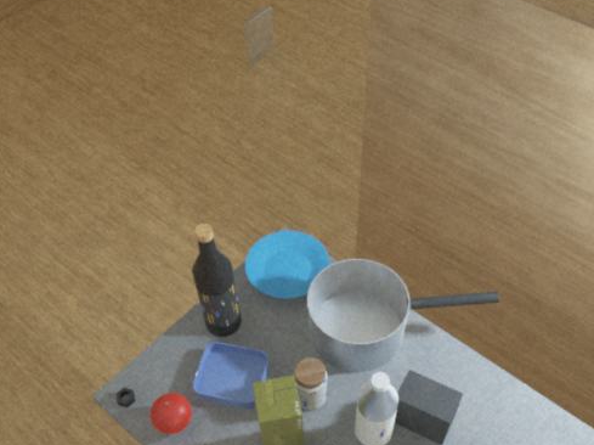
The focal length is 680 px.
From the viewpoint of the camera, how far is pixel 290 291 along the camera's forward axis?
147.0 centimetres

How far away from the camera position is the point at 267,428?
1096 millimetres

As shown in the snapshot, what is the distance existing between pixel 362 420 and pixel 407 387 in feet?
0.359

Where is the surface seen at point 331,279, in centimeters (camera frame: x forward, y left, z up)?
(140.9, -7.0, -11.7)

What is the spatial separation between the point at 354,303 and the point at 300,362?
24.5cm

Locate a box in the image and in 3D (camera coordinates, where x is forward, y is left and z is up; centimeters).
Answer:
(426, 406), at (119.0, -23.0, -32.6)

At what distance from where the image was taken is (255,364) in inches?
53.68

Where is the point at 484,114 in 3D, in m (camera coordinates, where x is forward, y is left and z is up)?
(1.405, -0.380, 0.217)

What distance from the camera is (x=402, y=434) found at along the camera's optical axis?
1.260 meters

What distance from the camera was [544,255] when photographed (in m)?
1.525

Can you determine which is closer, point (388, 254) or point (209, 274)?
point (209, 274)

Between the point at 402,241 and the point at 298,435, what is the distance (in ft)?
2.754

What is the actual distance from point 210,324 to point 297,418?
359 mm

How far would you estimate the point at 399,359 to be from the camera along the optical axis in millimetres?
1364

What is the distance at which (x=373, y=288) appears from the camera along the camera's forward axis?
144.4cm

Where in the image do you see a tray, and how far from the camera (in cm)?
[230,375], 134.9 cm

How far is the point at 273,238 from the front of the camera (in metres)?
1.553
